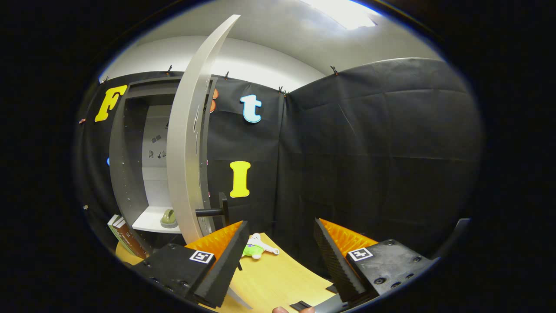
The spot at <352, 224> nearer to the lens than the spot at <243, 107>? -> yep
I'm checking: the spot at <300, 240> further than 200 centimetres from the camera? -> nope
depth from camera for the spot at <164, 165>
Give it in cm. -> It's about 53.2 centimetres away.
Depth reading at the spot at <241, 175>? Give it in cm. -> 91.6 centimetres.
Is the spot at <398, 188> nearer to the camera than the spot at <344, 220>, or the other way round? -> It looks like the spot at <398, 188> is nearer.
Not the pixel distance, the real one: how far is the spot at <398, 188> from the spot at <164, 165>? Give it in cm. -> Around 110.8 centimetres.
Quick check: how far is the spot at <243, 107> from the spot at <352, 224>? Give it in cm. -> Somewhere around 108.2 centimetres.
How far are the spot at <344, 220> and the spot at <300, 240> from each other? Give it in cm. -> Approximately 44.0 centimetres.
